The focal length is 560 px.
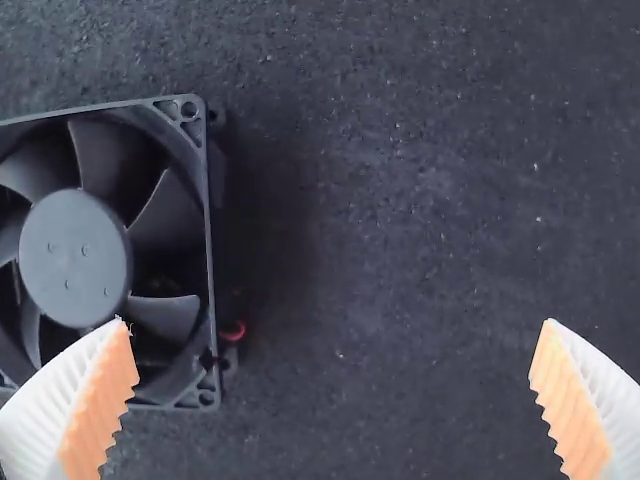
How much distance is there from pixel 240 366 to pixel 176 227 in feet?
0.195

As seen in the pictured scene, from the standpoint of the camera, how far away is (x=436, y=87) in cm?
17.1

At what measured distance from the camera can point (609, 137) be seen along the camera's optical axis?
6.69 inches

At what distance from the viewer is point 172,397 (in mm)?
154

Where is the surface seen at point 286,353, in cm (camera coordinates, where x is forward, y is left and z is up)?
(18.6, 1.4, -3.5)

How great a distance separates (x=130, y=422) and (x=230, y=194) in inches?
3.84

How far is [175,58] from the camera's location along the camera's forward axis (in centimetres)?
17.0

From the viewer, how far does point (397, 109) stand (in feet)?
0.565

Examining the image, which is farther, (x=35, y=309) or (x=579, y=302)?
(x=579, y=302)

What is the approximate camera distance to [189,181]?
149mm

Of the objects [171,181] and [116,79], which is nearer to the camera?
[171,181]

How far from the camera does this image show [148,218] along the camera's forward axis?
15.1 centimetres

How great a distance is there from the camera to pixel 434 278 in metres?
0.180

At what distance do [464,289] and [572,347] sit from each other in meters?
0.071

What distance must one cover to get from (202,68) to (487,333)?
0.435 feet

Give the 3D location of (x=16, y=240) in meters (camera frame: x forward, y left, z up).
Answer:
(0.157, 0.105, 0.004)

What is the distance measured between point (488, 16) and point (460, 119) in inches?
1.57

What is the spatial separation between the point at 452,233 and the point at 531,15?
8.4 centimetres

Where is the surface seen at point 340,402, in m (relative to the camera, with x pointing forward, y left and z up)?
(0.188, -0.005, -0.053)

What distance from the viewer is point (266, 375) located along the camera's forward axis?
7.37 inches

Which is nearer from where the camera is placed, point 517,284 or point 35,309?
point 35,309
